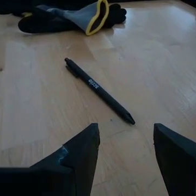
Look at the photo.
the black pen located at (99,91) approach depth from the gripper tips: 4.2 inches
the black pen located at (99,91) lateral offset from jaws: left: 0.9 inches
